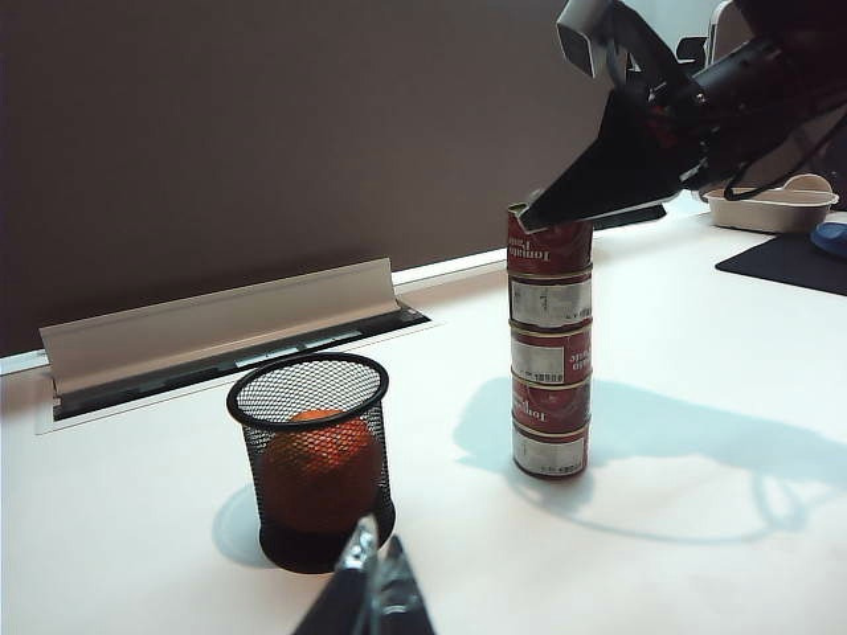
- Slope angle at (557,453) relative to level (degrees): 89 deg
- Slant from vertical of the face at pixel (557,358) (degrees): 2 deg
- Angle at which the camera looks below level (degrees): 22 deg
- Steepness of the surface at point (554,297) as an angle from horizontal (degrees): 88 deg
